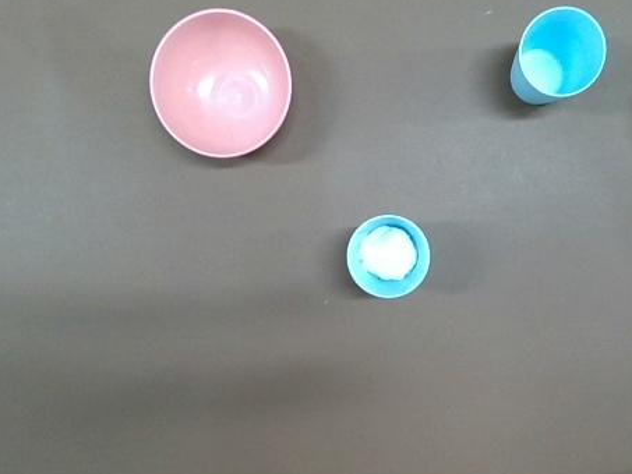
Edge to edge, how wide is the pink bowl? A rough figure will do. 13cm
From the camera, how far is the pink bowl? A rough figure will do. About 55cm from the camera.
